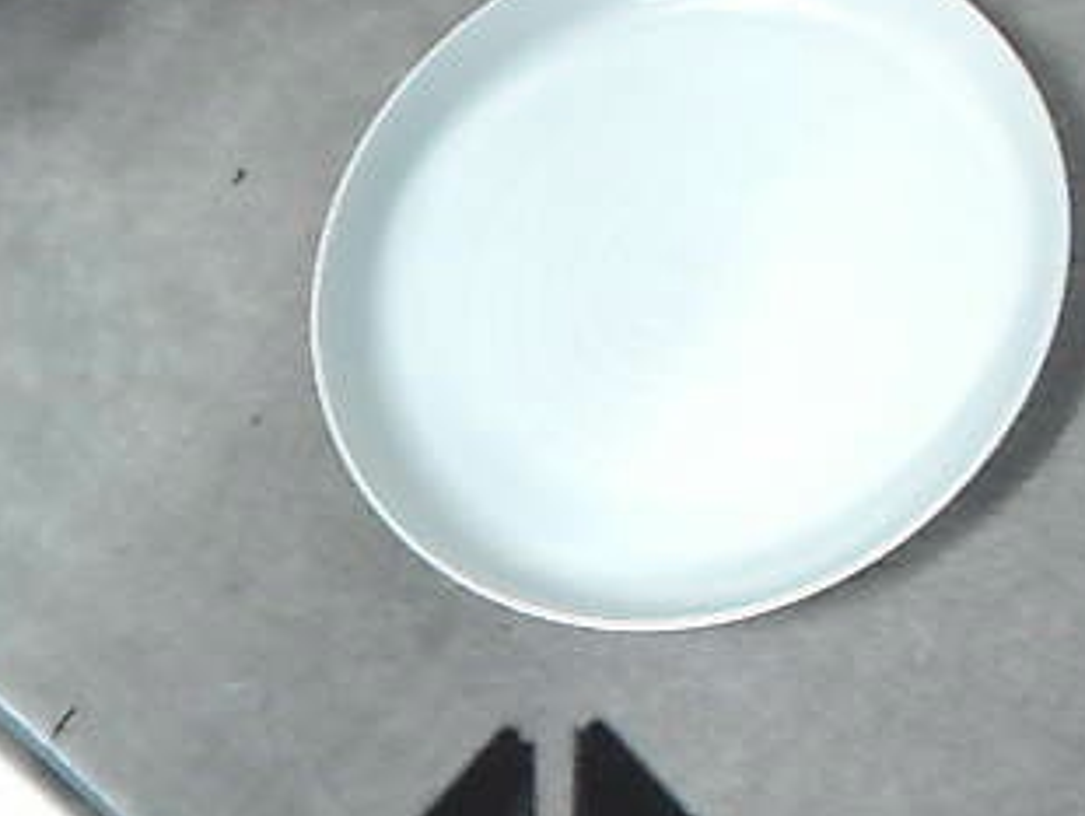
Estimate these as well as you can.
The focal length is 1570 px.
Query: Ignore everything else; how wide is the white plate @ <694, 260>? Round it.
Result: 18 centimetres.
